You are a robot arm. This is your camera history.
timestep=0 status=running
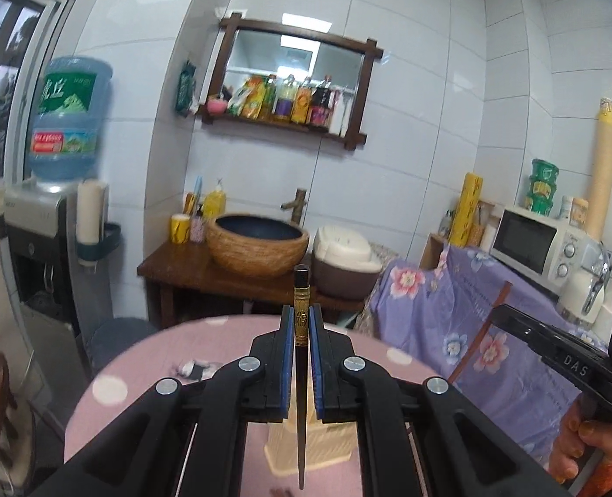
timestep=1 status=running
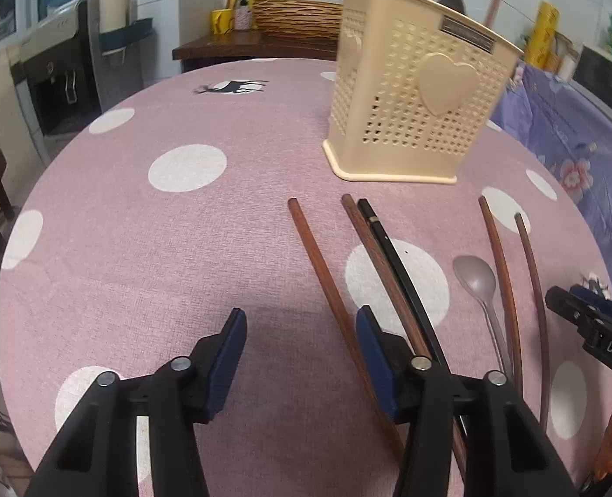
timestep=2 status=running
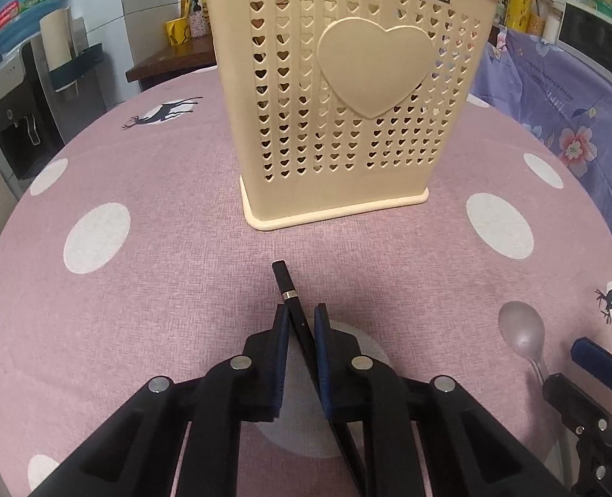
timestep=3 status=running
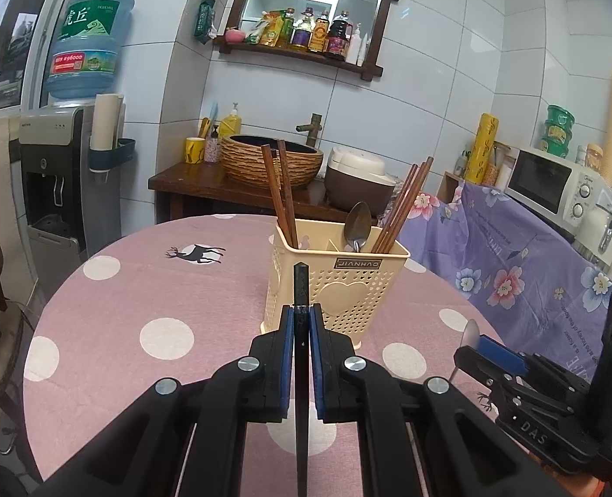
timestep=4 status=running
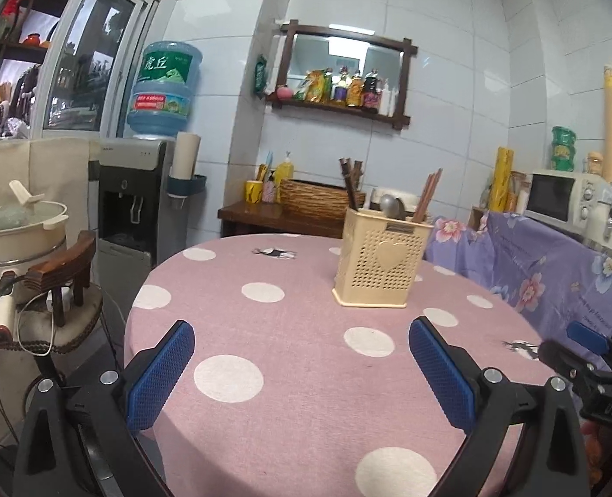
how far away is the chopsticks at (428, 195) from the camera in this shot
0.450 m

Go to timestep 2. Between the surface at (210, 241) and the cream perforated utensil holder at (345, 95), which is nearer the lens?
the cream perforated utensil holder at (345, 95)

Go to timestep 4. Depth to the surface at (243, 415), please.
0.199 m

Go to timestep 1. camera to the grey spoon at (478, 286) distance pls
0.161 m

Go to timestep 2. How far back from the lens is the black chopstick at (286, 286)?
0.136 m

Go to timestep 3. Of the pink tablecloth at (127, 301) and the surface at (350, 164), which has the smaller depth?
the pink tablecloth at (127, 301)

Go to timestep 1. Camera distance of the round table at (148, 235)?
0.157 m

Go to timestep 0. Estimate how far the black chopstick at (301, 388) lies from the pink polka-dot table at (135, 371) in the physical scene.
0.456 m

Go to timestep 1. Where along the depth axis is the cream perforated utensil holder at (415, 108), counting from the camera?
0.163 m

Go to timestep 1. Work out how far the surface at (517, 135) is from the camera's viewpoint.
0.604 m

